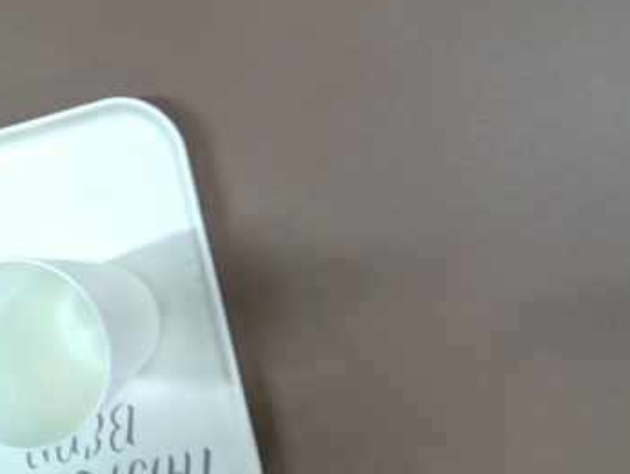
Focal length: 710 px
Question: Please compute the straight-line distance between the surface at (77, 98) and the surface at (222, 364). Use a full sentence.
Answer: The surface at (77, 98) and the surface at (222, 364) sit about 15 cm from each other.

Question: Give me the depth of the surface at (413, 91). Use a full sentence.
Answer: The camera's distance to the surface at (413, 91) comes out to 33 cm.

Question: the depth at the surface at (222, 364)? Use a full sentence.
Answer: In this image, the depth of the surface at (222, 364) is roughly 34 cm.

Question: Estimate how far from the lens the surface at (369, 189) is. Use a full sentence.
Answer: Seen from the camera, the surface at (369, 189) lies at a depth of 33 cm.

Question: Say whether the surface at (77, 98) is located less than 17 cm from the camera that shot this. Reply YES or NO.
Answer: NO

Question: Please tell me the depth of the surface at (416, 207) as seen from the camera. Use a full sentence.
Answer: Along the camera's viewing axis, the surface at (416, 207) is 33 cm out.

Question: I want to know how far the surface at (104, 195) is from the camera. Use a full sentence.
Answer: From where the picture was taken, the surface at (104, 195) is about 35 cm away.

